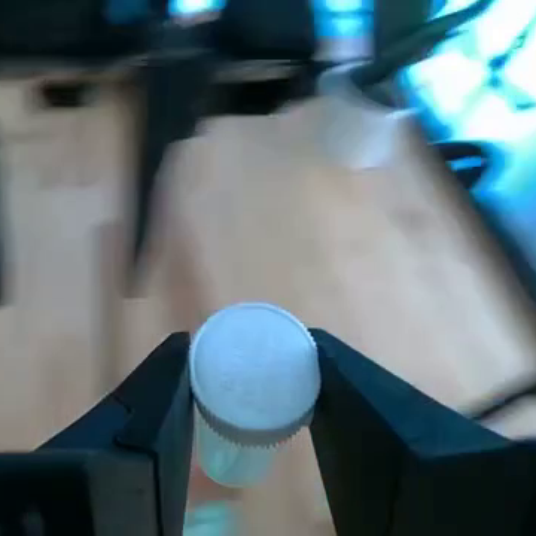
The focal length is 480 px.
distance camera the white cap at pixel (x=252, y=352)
About 9.0 cm from the camera.

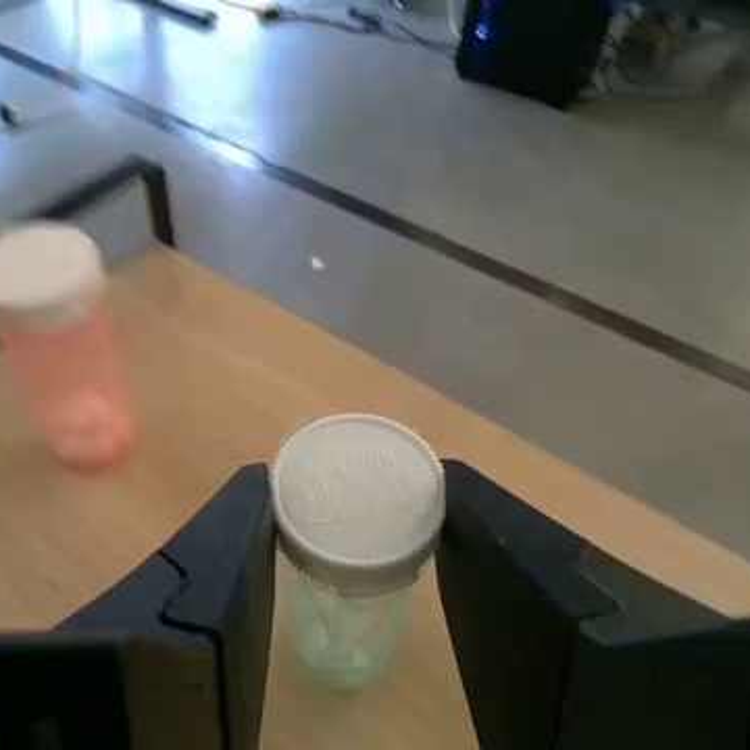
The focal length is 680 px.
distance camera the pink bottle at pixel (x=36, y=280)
About 13.3 cm from the camera.

